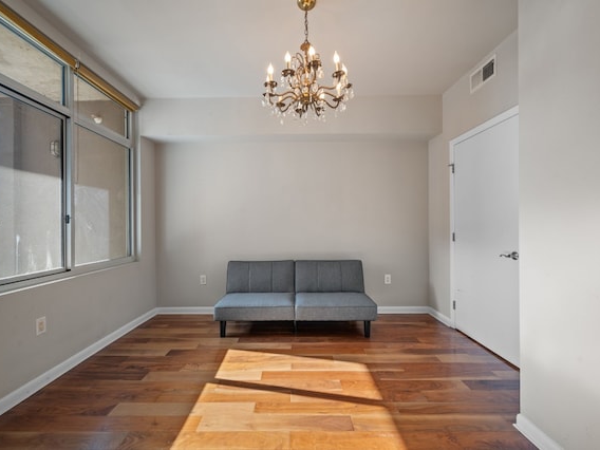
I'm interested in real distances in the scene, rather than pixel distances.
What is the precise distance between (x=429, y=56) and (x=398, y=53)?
12.2 inches

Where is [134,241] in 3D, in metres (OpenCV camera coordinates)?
(-1.99, 0.20, 3.58)

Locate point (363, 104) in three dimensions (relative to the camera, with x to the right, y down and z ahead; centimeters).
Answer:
(75, -144, 362)

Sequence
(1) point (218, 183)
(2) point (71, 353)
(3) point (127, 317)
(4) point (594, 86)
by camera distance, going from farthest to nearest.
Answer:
1. (1) point (218, 183)
2. (3) point (127, 317)
3. (2) point (71, 353)
4. (4) point (594, 86)

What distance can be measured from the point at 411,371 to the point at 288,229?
84.8 inches

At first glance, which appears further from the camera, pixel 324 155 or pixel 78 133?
pixel 324 155

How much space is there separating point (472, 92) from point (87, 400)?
4.17 m

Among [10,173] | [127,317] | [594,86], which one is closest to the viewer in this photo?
[594,86]

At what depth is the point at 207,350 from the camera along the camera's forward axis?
2875 mm

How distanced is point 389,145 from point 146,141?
3094mm

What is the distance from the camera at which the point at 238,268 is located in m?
3.77

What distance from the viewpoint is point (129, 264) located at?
3.35 meters

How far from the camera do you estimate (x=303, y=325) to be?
11.7 feet

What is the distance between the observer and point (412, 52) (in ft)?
8.96

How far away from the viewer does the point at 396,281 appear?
13.2ft

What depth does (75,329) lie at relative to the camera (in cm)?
253

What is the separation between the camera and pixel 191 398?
2.07m

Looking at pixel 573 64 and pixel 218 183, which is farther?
pixel 218 183

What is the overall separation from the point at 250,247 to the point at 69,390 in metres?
2.29

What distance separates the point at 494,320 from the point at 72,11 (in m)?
4.25

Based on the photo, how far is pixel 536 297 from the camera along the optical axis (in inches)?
66.9

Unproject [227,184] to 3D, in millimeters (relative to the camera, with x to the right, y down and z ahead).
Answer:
(-956, -535, 3961)

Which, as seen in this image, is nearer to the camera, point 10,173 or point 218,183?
point 10,173
